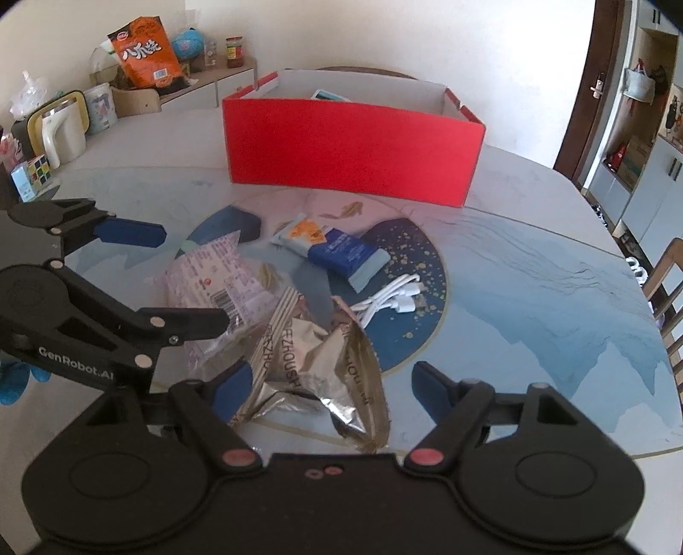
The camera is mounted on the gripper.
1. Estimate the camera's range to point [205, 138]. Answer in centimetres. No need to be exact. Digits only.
47
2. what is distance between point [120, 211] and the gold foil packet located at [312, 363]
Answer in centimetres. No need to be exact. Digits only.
35
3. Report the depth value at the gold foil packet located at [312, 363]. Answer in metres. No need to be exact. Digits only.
0.14
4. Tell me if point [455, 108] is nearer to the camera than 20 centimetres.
no
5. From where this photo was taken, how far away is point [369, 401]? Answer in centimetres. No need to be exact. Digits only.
13
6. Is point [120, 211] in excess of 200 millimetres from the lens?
yes
